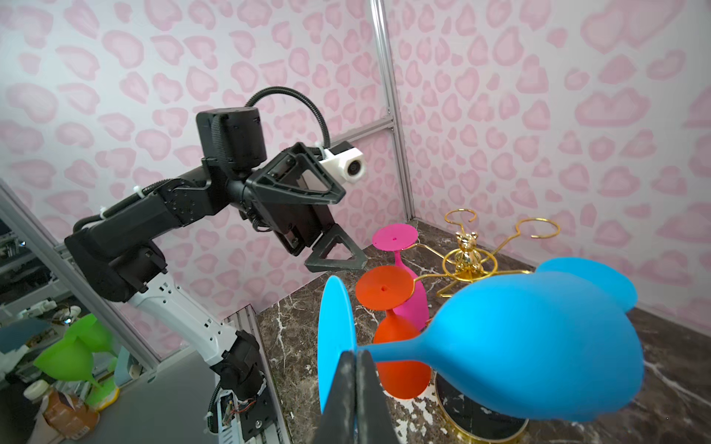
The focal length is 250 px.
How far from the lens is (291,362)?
629 millimetres

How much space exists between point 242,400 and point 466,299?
60.7 centimetres

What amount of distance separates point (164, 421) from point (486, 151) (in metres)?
1.044

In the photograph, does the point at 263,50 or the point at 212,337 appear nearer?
the point at 212,337

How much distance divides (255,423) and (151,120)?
711 mm

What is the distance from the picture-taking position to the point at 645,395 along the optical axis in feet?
1.308

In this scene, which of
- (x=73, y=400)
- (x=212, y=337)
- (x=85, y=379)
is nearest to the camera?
(x=212, y=337)

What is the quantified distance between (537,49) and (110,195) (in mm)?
1044

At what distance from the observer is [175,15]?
601 mm

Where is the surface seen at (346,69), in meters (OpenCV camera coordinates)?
(-0.022, -0.484, 0.834)

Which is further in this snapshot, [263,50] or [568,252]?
[263,50]

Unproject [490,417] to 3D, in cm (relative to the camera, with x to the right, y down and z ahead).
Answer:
(23.0, 30.4, 41.5)

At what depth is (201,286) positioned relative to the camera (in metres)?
0.777

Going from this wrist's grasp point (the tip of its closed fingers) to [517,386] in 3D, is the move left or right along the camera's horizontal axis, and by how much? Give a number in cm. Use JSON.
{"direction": "right", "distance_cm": 8.1}

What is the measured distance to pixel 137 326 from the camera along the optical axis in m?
0.697

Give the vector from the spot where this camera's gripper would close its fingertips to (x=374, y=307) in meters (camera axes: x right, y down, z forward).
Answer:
(0.026, 0.043, 0.199)

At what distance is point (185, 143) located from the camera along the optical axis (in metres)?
0.672

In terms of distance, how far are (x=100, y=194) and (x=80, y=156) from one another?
0.088 m

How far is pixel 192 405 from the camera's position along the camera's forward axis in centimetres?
59.9

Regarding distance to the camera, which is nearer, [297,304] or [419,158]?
[297,304]

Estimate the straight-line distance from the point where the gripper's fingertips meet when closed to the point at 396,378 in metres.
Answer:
0.300

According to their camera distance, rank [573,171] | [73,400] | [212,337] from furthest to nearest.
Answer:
1. [73,400]
2. [573,171]
3. [212,337]

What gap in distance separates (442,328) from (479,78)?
0.712m

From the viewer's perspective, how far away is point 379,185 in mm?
1020

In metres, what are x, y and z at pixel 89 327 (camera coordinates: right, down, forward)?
(-0.732, 0.272, 0.688)

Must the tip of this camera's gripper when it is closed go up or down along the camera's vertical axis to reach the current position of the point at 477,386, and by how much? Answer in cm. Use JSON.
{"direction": "down", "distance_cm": 2.8}

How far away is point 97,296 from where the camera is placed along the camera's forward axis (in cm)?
62.5
